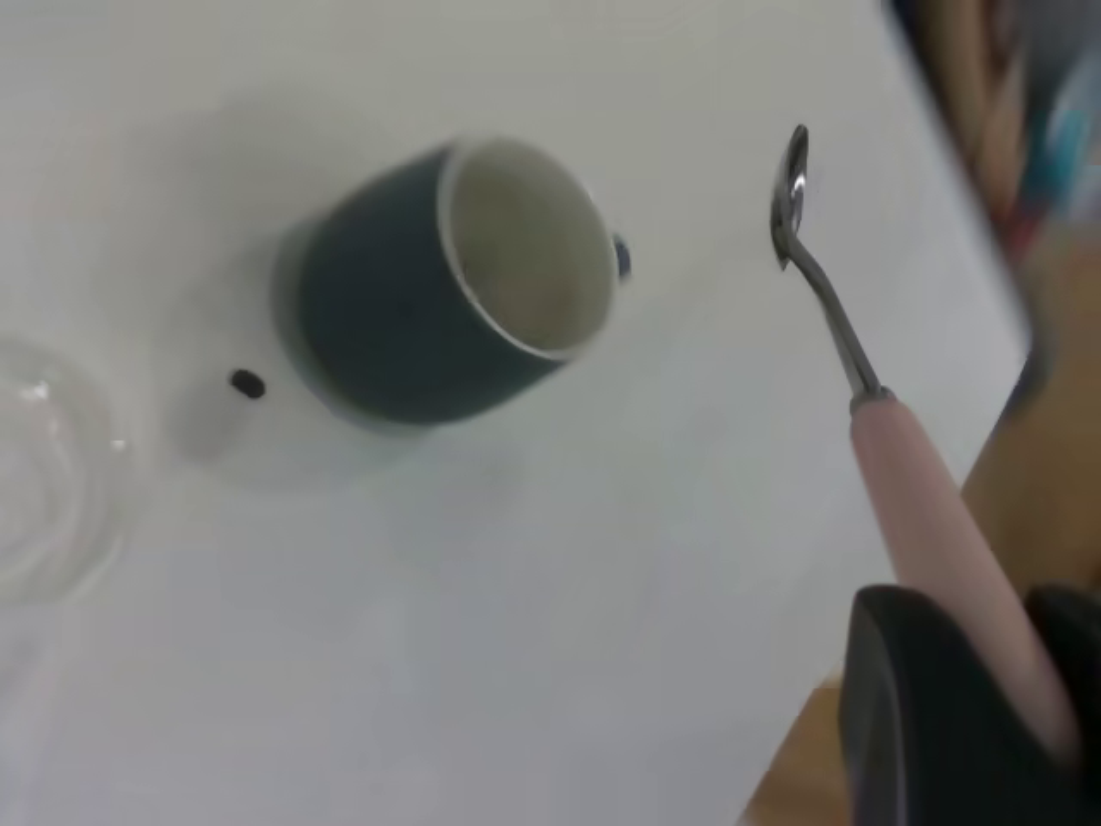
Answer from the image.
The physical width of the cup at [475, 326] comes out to 4.6 in.
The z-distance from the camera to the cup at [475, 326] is 13.4 in.
